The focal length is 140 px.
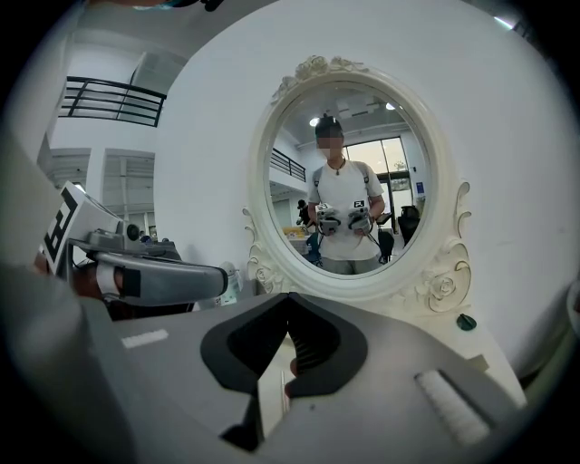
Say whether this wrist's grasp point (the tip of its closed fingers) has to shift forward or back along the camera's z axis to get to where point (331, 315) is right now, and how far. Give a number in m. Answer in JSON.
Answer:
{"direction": "back", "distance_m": 0.037}

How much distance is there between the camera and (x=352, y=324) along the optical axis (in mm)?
61

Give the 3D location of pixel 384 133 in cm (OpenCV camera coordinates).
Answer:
(312.7, -313.6, 349.3)

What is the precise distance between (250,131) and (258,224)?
0.326 m

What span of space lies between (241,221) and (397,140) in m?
5.583

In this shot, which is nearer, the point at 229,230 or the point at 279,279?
the point at 279,279

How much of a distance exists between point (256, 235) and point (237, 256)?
15.8cm

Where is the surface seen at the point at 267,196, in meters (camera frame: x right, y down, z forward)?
(-0.076, -0.106, 0.449)

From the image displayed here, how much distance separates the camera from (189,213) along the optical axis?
0.701m

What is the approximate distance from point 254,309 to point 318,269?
1.119 ft

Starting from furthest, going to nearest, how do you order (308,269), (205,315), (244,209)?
(244,209) > (308,269) > (205,315)

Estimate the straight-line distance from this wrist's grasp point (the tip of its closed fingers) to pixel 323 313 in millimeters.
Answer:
42

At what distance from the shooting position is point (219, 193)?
0.529 metres

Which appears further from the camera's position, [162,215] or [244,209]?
[162,215]

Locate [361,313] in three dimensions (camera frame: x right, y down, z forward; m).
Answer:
(0.043, 0.052, 0.071)

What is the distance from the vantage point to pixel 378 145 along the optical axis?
376.8cm

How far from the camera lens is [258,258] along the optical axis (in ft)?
1.508

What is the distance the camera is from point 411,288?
9.63 inches

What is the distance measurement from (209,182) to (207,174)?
0.045m

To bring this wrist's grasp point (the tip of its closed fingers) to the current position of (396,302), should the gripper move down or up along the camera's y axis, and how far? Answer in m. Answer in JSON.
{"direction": "down", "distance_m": 0.130}

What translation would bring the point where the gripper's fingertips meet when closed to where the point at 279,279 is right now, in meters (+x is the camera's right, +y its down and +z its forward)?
(-0.028, 0.113, 0.317)

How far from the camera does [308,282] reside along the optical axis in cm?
36.1

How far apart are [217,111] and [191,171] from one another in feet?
1.149

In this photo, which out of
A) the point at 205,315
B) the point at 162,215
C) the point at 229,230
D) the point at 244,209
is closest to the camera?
the point at 205,315

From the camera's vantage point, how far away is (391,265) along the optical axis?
0.925ft

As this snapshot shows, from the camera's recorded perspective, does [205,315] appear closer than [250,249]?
Yes

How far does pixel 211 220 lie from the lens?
0.586 meters
